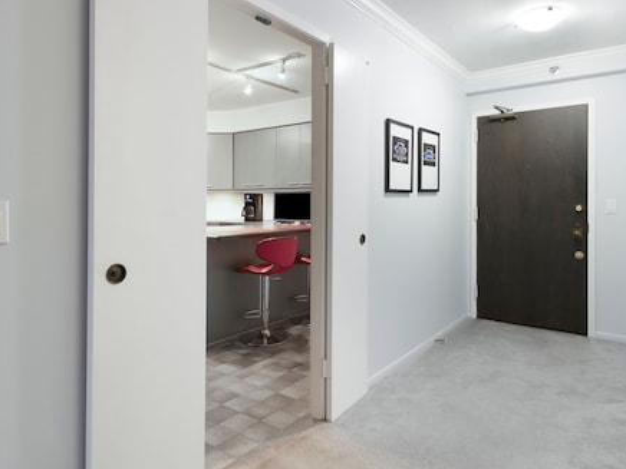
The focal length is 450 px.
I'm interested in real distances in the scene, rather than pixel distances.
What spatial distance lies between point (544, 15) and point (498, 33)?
40 cm

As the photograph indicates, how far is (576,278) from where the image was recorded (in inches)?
153

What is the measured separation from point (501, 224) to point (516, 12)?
199 centimetres

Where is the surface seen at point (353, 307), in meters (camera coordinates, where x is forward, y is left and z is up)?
(2.60, -0.24, -0.42)

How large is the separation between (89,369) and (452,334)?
3.28m

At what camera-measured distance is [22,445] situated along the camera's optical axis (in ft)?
4.23

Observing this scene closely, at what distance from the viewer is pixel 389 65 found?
3.02 m

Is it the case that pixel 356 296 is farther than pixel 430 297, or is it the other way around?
pixel 430 297

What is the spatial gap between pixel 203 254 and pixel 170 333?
298 millimetres

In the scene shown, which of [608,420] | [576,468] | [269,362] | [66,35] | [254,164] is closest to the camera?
[66,35]

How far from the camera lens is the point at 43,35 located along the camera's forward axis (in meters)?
1.25

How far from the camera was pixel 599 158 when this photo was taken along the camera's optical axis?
3726mm

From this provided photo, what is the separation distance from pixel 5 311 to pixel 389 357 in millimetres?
2417

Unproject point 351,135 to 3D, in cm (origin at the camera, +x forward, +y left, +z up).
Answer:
(249, -22, 56)

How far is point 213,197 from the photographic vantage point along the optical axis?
6.86 metres

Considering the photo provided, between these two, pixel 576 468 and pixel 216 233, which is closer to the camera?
pixel 576 468

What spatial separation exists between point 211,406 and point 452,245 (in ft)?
8.42

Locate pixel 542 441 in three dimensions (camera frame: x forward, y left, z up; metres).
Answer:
(2.24, -1.13, -1.02)

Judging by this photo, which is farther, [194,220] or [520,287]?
[520,287]

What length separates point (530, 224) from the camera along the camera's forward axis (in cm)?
407

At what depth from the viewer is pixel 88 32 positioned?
134cm

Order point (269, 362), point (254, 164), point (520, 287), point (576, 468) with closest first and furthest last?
point (576, 468) → point (269, 362) → point (520, 287) → point (254, 164)

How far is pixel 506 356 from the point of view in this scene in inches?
135
